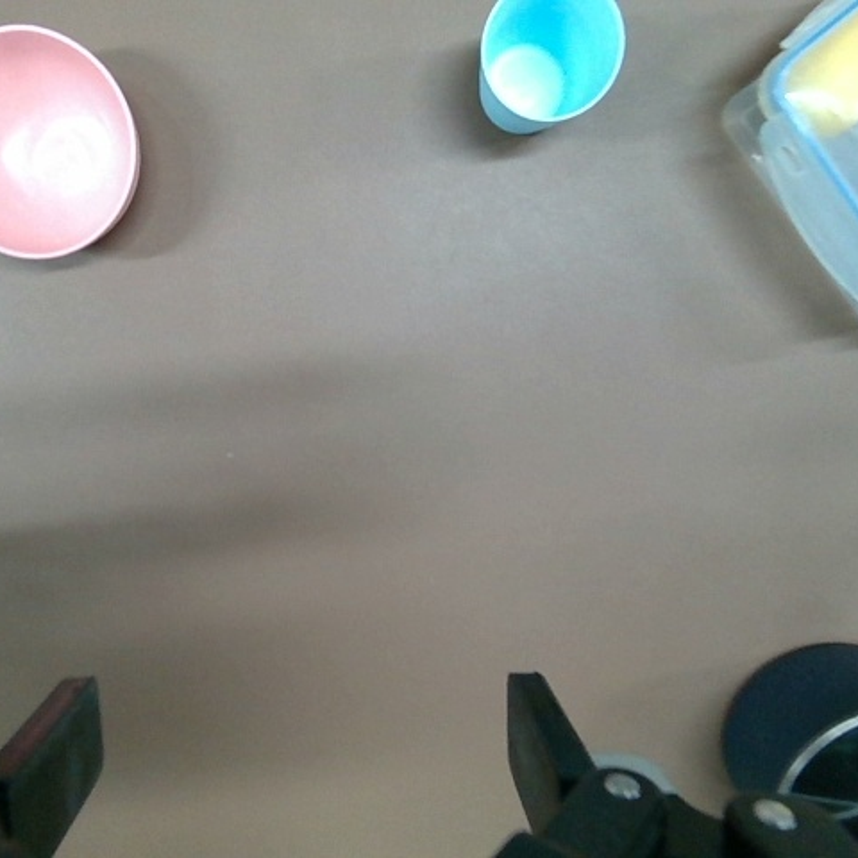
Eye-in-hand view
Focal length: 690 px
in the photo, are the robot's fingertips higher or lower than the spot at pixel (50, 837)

Higher

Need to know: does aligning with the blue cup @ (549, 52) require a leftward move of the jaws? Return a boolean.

False

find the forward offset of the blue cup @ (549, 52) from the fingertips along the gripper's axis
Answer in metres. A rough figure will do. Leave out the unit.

0.31

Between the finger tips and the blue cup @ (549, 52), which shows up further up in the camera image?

The blue cup @ (549, 52)

